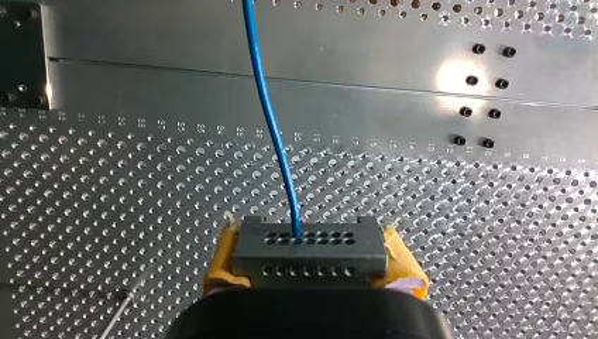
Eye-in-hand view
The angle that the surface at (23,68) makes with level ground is 1°.
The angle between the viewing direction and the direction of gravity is 16°.
